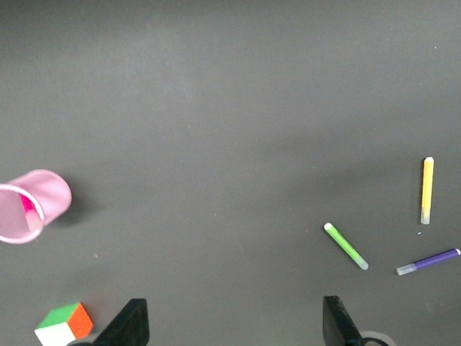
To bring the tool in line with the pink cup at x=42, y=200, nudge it left.
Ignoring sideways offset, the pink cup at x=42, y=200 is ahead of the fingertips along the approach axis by 31 centimeters.
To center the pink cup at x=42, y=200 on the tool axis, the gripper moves 31 centimeters to the left and 3 centimeters up.
